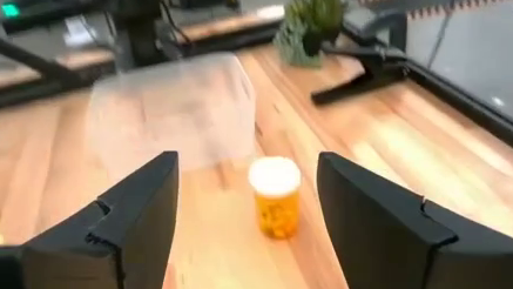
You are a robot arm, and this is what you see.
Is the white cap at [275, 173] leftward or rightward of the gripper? right
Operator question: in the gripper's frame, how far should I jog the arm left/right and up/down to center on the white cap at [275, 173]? right by 0.042 m / down by 0.127 m
